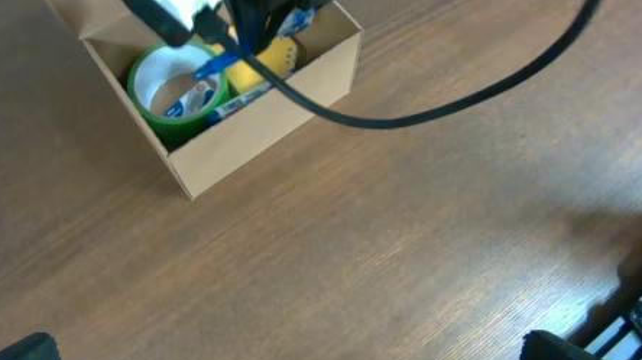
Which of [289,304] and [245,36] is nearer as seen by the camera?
[245,36]

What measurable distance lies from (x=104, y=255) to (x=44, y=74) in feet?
0.687

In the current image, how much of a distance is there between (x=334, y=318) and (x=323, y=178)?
0.129 m

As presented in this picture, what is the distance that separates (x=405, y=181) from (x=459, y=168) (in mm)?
55

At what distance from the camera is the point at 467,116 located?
481mm

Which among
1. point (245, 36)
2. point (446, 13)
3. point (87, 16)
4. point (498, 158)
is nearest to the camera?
point (245, 36)

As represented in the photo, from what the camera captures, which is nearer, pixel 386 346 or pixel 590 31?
pixel 386 346

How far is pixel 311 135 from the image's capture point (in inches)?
18.25

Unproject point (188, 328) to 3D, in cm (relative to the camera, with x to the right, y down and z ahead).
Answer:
(-11.4, 12.8, 39.4)

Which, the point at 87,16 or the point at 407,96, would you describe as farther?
the point at 407,96

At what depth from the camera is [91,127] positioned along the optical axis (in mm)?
454

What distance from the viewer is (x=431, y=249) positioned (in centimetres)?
43.1

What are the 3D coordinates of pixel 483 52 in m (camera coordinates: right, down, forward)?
(0.171, -0.135, 0.508)

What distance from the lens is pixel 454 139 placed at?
471 millimetres

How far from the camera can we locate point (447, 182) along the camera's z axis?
45.4cm

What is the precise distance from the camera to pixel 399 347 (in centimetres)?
39.9

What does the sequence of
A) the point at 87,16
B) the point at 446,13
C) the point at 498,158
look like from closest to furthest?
1. the point at 87,16
2. the point at 498,158
3. the point at 446,13

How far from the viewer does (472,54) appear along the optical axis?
1.662ft

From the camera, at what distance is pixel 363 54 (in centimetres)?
50.0

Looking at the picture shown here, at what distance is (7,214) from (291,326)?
283mm

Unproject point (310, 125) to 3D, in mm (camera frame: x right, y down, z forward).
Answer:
(-11, -54, 467)

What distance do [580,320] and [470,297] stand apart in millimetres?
97

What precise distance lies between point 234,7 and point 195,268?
226 millimetres
